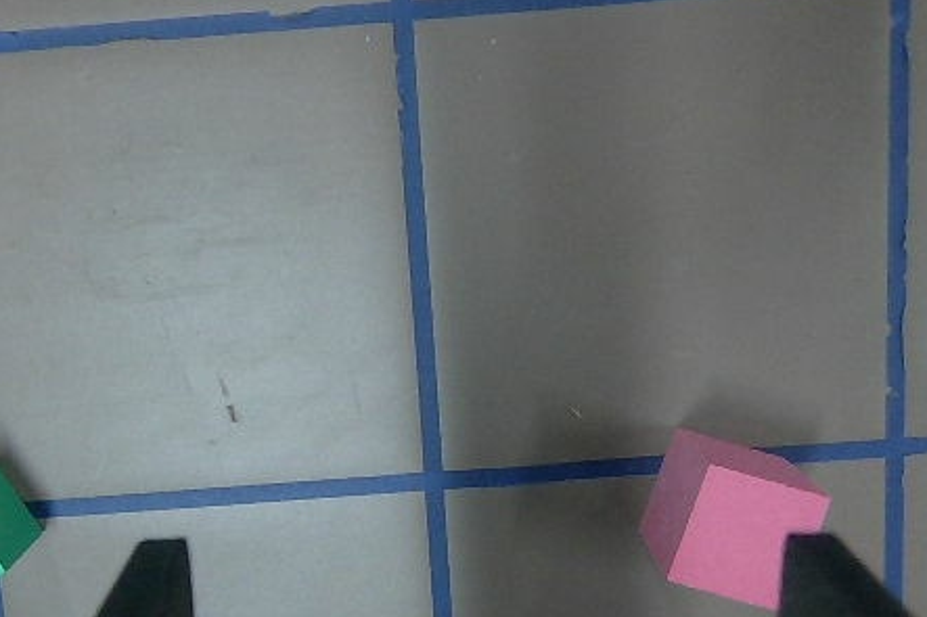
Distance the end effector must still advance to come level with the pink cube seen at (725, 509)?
0.273 m
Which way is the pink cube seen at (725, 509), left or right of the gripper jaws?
right
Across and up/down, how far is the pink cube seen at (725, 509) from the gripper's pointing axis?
right 0.124 m and down 0.106 m
